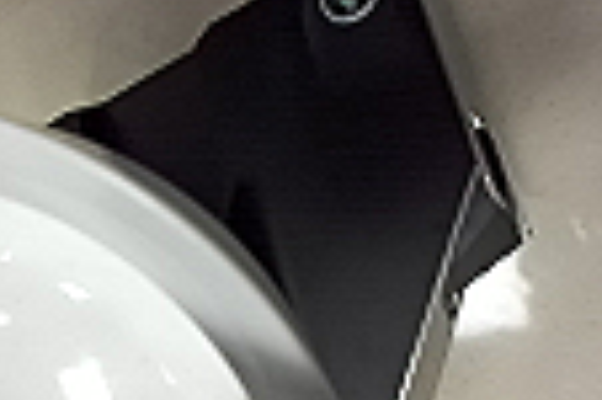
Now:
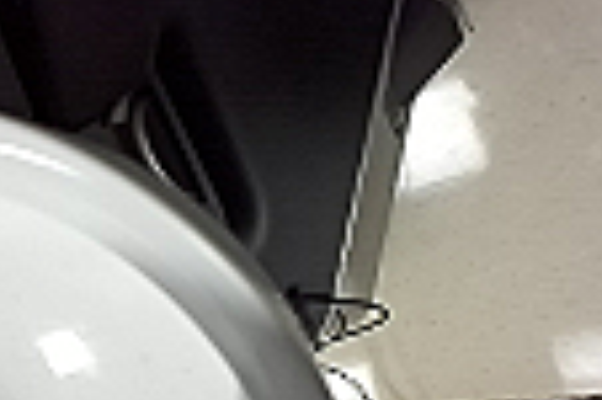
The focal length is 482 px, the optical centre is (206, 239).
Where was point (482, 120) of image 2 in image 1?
[535, 308]
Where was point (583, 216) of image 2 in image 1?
out of view
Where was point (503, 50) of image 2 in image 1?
[558, 245]
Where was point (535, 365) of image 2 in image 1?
out of view
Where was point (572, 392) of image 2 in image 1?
out of view
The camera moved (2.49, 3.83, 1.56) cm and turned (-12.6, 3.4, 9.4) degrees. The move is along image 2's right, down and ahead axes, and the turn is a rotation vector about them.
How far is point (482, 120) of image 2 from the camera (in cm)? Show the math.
In image 1: (535, 308)
Lens distortion: small
With the camera's turn undone = (535, 308) rotated by (12.6, -3.4, -9.4) degrees = (494, 151)
Shift in y = 151 - 120 = 31 px
Pixels from centre = 151 - 239 = -88 px
Depth = (focal length × move down - pixels from centre × move ahead) / shift = (482 × 3.83 - (-88) × 1.56) / 31 = (1846.06 - (-137.28)) / 31 = 1983.34 / 31 = 64.0 cm
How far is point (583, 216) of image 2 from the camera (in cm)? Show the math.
In image 1: out of view, so can't triangulate
Estimated depth ≈ 62.4 cm
